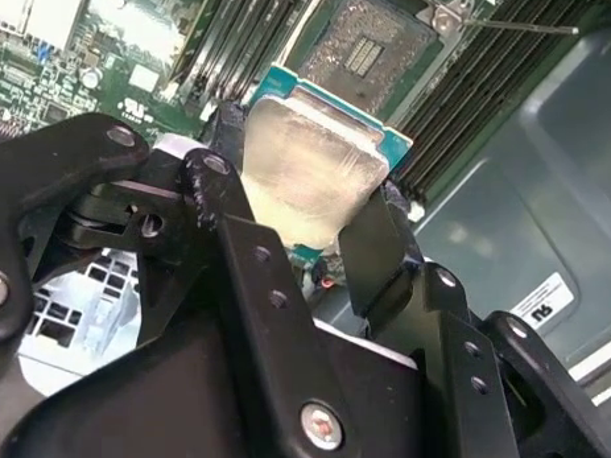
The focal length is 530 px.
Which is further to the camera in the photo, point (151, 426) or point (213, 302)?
point (213, 302)

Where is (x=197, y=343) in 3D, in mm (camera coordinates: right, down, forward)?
(-15, 16, 73)

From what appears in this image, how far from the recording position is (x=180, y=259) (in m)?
0.11

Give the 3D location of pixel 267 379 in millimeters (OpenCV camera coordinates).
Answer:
(-5, 18, 65)

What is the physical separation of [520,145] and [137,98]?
0.21 m

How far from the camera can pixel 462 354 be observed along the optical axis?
9.4 cm

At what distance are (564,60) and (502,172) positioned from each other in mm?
66

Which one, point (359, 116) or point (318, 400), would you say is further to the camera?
point (359, 116)

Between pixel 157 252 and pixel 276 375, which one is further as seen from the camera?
pixel 157 252

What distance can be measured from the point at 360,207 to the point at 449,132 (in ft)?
0.54

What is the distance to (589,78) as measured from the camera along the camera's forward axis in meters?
0.26

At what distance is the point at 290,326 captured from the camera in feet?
0.25

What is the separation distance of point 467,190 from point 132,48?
20.1 cm

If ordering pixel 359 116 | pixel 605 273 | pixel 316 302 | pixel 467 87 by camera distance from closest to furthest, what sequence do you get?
pixel 359 116 < pixel 605 273 < pixel 467 87 < pixel 316 302

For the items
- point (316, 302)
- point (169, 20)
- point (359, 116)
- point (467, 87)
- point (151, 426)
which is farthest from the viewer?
point (316, 302)

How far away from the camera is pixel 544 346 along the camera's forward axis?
116 millimetres

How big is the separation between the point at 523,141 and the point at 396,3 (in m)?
0.10

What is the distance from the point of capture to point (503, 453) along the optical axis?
7.7 centimetres

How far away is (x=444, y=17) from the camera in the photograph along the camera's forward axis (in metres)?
0.26

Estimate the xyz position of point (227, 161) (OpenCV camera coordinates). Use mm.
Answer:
(-18, -15, 116)

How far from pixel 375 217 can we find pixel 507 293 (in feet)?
0.43

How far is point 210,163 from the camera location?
112 mm

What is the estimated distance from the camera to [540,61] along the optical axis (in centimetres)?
27.5
